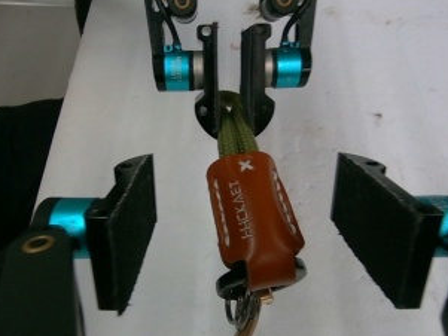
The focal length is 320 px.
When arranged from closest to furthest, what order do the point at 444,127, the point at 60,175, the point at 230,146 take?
the point at 230,146
the point at 60,175
the point at 444,127

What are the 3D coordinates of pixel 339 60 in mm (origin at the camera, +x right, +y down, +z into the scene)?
(102, -96, 288)

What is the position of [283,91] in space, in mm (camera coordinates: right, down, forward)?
(49, -64, 270)

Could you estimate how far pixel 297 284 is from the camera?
198 mm

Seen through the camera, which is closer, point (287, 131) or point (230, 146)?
point (230, 146)

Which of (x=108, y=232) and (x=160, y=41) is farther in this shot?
(x=160, y=41)

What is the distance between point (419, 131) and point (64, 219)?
10.34 inches

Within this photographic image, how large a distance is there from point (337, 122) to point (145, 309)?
0.192 metres

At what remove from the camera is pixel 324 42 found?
0.980 ft

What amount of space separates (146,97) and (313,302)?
19.5 centimetres

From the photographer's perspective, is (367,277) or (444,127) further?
(444,127)

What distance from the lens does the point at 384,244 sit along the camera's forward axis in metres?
0.083

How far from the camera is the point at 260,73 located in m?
0.121

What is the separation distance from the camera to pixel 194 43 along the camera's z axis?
0.969ft

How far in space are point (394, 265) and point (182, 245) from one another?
14.8cm

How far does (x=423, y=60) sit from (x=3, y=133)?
467 millimetres

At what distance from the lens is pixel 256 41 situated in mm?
116

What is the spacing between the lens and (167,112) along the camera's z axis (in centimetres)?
25.9

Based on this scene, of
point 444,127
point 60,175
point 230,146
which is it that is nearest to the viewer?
point 230,146

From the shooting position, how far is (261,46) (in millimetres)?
117

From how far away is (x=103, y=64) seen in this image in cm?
28.3

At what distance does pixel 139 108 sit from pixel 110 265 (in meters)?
0.207

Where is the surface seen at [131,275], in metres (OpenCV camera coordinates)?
(-0.023, 0.027, 0.081)
